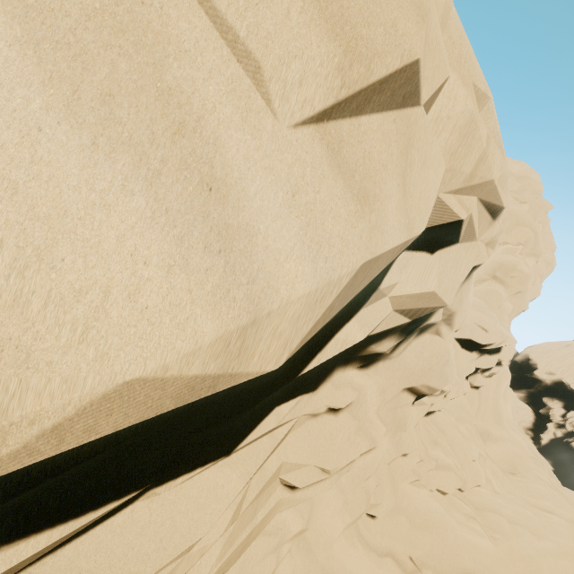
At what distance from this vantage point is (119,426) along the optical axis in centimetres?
129

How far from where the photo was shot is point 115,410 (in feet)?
3.95

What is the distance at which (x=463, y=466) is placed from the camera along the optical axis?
43.3 feet

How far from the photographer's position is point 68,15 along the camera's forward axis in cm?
109

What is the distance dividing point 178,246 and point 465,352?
15141 millimetres

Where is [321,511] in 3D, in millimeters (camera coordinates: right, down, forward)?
(936, 6088, 7777)

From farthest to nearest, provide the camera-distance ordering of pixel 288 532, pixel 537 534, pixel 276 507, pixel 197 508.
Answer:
pixel 537 534 → pixel 288 532 → pixel 276 507 → pixel 197 508

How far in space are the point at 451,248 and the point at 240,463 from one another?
15.2ft

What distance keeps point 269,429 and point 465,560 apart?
12074 mm

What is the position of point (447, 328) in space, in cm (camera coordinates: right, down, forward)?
(407, 105, 726)

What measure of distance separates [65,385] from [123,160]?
876 mm

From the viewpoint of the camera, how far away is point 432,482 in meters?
11.6

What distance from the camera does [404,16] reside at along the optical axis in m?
2.02

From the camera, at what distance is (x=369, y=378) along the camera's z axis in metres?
6.33

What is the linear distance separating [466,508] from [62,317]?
17.1m

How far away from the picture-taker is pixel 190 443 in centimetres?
322

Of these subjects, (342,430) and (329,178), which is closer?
(329,178)

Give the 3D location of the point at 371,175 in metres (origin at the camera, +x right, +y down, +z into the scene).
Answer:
(0.60, -0.79, 2.03)

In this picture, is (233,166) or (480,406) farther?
(480,406)

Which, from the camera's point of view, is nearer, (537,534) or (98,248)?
(98,248)

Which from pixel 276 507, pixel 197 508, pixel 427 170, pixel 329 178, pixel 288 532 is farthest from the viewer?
pixel 288 532

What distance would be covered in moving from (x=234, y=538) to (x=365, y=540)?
7.56 m

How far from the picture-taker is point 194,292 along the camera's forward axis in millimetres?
1256
